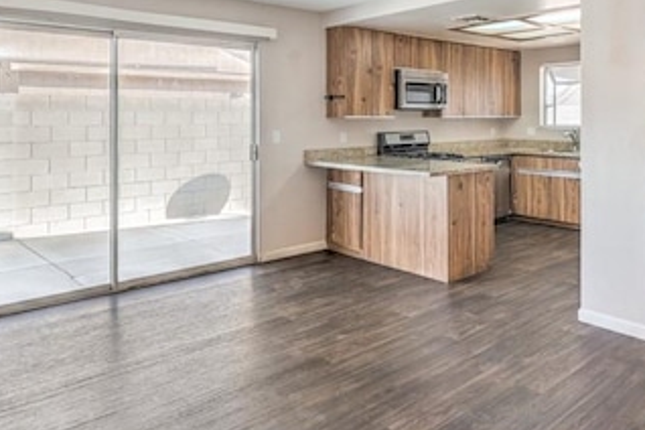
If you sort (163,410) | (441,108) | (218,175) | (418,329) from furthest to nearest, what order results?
(441,108)
(218,175)
(418,329)
(163,410)

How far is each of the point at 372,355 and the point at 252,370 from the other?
0.66m

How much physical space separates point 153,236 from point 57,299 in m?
0.80

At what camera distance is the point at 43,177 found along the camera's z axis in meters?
4.40

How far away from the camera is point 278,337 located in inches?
141

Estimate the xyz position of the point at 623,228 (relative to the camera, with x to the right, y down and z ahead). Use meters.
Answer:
(1.91, 0.09, 3.14)

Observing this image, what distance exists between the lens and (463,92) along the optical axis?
6529 millimetres

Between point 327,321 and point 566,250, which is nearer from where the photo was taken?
point 327,321

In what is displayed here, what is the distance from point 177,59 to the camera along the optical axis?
4809mm

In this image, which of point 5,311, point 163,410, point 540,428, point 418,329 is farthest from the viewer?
point 5,311

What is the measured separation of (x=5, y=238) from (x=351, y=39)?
3373 mm

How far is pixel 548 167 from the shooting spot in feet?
21.0

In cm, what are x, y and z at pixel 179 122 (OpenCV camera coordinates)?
(-120, -84, 491)

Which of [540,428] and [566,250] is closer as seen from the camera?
[540,428]

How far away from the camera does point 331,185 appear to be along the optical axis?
18.8 feet

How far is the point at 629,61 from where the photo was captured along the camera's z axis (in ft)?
9.59

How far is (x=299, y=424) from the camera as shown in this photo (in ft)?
8.52

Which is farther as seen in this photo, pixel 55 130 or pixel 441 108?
pixel 441 108

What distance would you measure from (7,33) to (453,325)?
3753 millimetres

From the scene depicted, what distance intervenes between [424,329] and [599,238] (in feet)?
4.23

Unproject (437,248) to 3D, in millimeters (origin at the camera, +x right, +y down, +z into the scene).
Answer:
(1001, 273, 4516)

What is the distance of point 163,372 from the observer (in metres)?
3.25

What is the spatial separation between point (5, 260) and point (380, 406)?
10.3 feet
